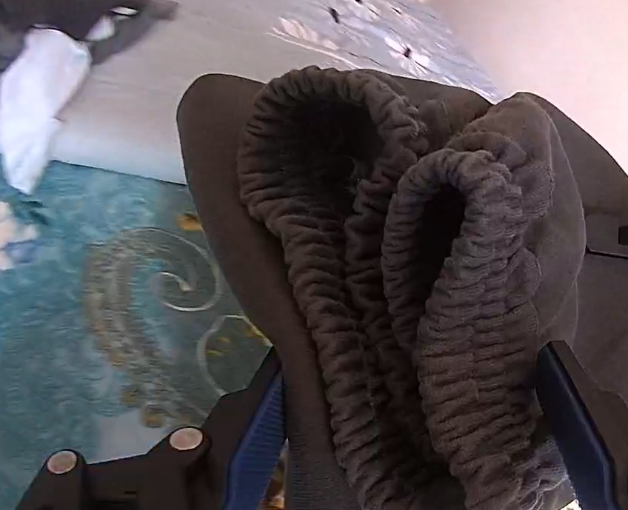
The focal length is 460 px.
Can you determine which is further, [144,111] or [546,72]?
[546,72]

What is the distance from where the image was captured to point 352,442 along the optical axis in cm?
10.6

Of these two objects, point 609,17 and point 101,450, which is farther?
point 609,17

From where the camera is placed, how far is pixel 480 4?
2605 mm

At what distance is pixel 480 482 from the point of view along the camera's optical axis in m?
0.091

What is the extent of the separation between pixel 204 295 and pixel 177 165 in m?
0.158

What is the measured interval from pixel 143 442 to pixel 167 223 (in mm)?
241

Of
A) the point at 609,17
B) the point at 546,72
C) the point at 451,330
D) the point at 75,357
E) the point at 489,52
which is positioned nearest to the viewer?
the point at 451,330

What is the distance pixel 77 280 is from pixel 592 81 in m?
2.454

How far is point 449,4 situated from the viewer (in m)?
2.863

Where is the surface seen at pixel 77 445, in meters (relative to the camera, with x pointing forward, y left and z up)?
(0.324, 0.207, -0.157)

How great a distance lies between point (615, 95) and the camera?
1836mm

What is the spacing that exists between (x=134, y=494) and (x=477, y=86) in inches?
53.47

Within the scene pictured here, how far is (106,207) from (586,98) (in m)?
2.366

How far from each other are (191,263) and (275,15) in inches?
23.61

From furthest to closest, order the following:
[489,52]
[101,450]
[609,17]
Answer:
[489,52] → [609,17] → [101,450]

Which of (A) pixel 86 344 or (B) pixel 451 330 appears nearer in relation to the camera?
(B) pixel 451 330

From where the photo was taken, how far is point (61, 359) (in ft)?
1.176

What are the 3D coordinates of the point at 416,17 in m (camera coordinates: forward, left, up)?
(1.352, -0.314, 0.796)

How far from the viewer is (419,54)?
3.695 ft

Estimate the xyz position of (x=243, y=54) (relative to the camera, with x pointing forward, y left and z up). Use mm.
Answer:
(672, 124, 312)

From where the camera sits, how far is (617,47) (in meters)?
1.796

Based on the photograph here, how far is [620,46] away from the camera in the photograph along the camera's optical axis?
1.774 meters
